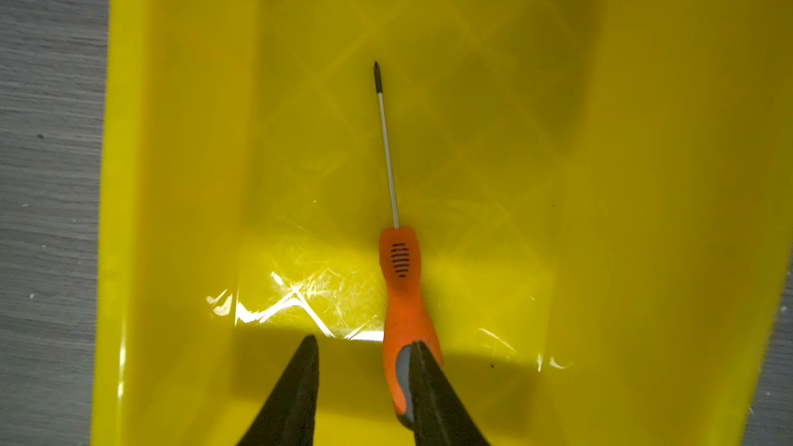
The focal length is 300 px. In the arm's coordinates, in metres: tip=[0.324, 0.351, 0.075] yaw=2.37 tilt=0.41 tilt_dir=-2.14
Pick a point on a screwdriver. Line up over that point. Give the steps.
Screwdriver: at (407, 328)
Spot straight below the gripper: (373, 286)
Error right in the image: about 0.015 m
Error up in the image: about -0.007 m
Image right, in the arm's axes = (cos(yaw), sin(yaw)) = (cos(2.37), sin(2.37)) = (-0.717, 0.697)
Image up, in the arm's axes = (-sin(yaw), cos(yaw)) = (-0.697, -0.717)
Move = error right * image right + error up * image up = 0.015 * (-0.717, 0.697) + (-0.007) * (-0.697, -0.717) = (-0.006, 0.015) m
New position = tip + move = (0.324, 0.351) + (-0.006, 0.015) = (0.318, 0.366) m
Length of the move = sqrt((-0.006)^2 + 0.015^2) = 0.016 m
Lined up already (within 0.02 m)? 0.016 < 0.02, so yes
